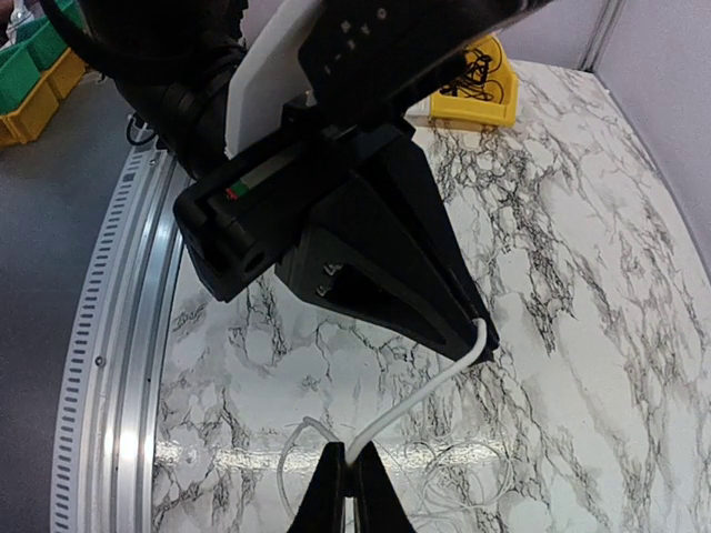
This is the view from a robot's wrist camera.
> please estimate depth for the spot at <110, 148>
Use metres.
Around 0.494 m.
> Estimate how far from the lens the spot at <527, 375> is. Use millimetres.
Around 330 mm.
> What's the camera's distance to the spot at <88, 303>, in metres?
Around 0.369 m.
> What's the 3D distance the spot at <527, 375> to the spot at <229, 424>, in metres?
Around 0.281 m.
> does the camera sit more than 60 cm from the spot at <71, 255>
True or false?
False.
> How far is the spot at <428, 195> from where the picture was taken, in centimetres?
Around 12.5 cm.
